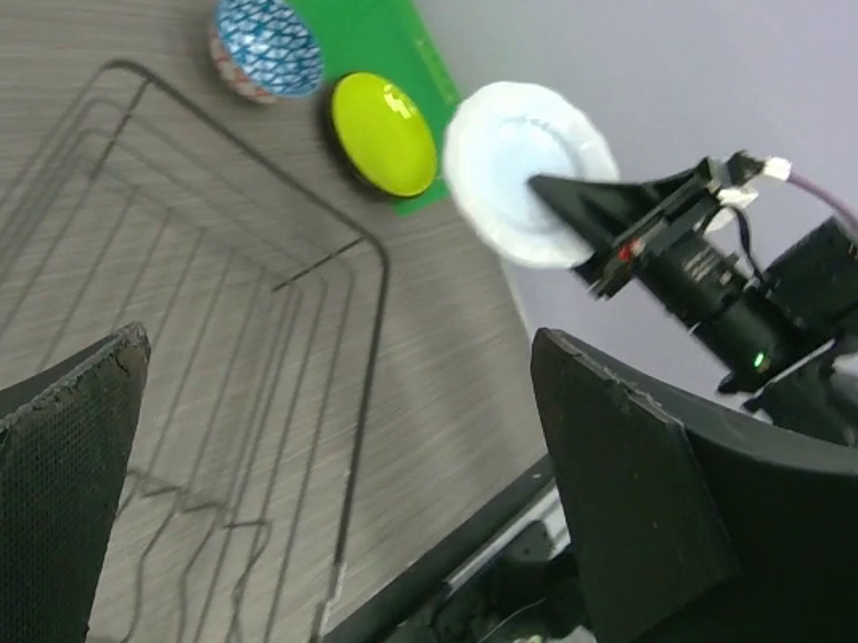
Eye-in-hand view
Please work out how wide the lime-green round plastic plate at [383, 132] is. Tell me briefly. My estimate is 0.151 m.
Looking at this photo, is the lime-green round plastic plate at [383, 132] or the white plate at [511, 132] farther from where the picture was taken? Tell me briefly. the lime-green round plastic plate
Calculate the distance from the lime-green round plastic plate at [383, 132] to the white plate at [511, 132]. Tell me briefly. Around 0.271 m, point to point.
